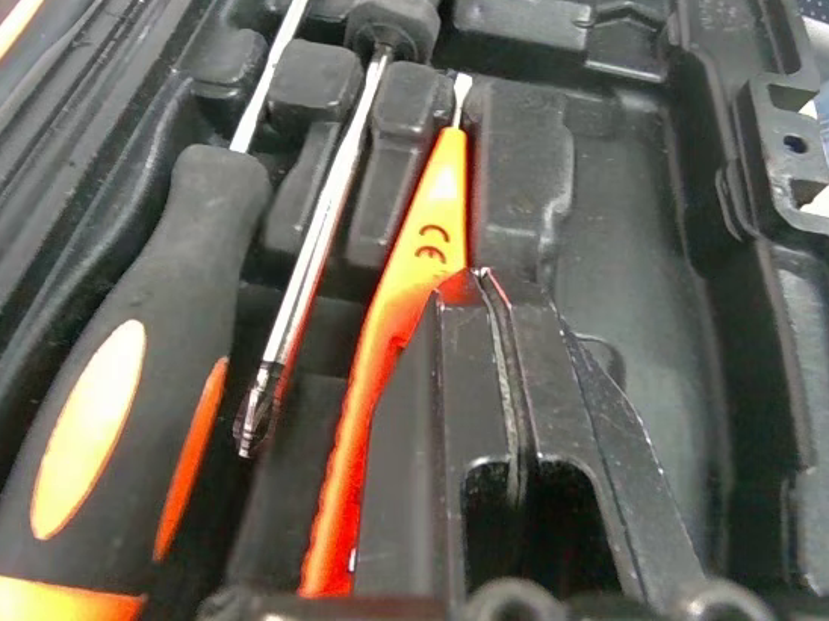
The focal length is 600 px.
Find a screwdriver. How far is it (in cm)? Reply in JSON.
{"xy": [94, 499], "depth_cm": 7.7}
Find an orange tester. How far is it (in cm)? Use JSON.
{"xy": [430, 244], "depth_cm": 10.8}
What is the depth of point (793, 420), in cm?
9.5
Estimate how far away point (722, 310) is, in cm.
11.8
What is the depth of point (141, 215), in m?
0.106
